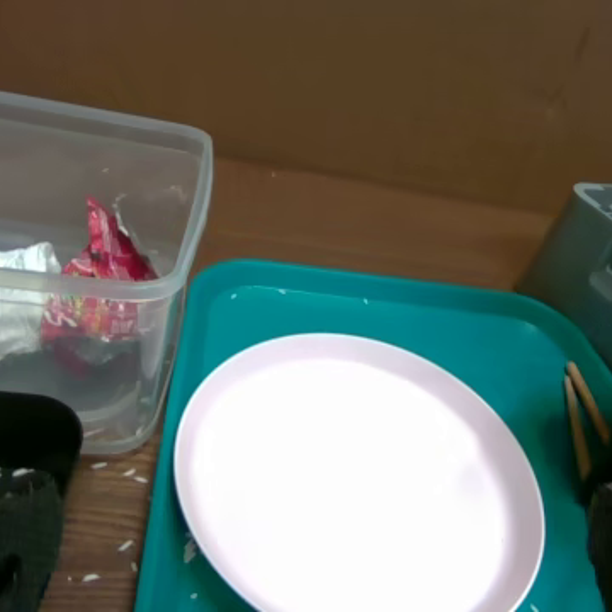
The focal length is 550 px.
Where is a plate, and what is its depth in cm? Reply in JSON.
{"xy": [357, 485], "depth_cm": 28.4}
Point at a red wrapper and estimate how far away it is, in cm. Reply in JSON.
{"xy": [90, 323], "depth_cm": 22.9}
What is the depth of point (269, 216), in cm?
51.2
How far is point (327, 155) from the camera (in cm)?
60.4
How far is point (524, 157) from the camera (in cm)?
62.2
